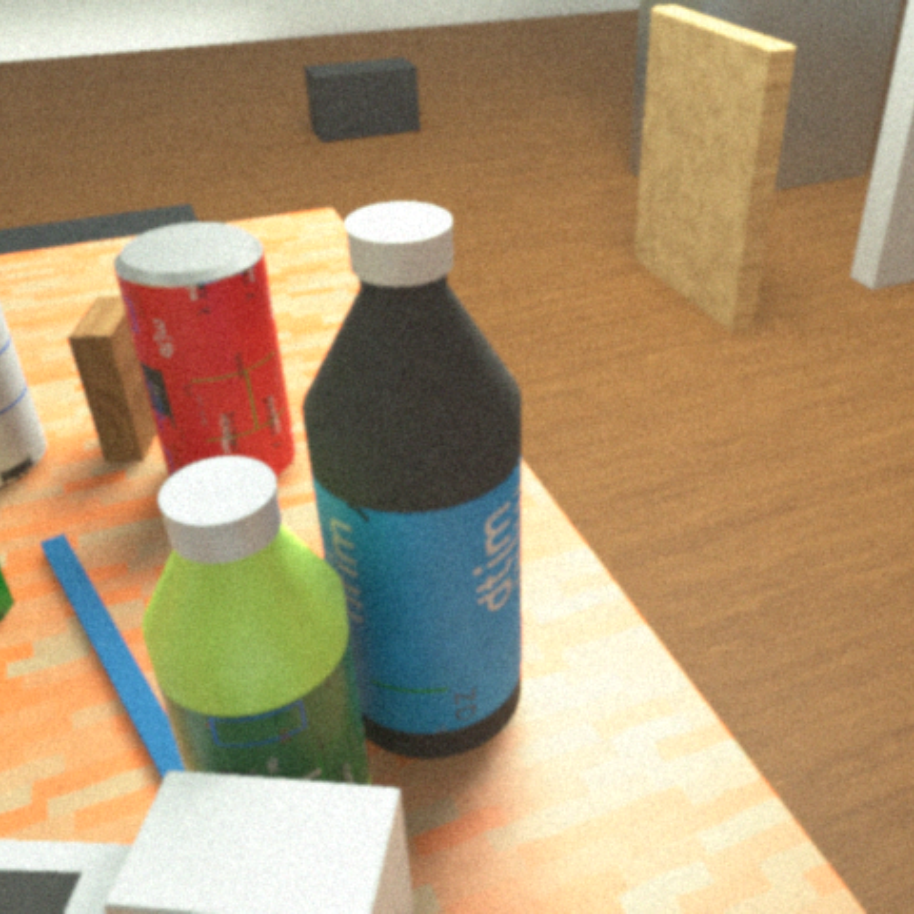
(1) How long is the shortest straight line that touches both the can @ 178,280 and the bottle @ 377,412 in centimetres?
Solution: 12.6
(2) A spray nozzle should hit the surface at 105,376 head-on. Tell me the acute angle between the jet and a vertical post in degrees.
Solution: 90
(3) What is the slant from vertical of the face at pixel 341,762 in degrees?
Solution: 0
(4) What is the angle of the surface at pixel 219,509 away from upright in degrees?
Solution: 90
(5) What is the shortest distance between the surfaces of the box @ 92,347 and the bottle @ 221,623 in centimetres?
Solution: 21.4
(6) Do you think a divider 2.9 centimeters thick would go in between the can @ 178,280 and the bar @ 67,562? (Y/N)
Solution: Y
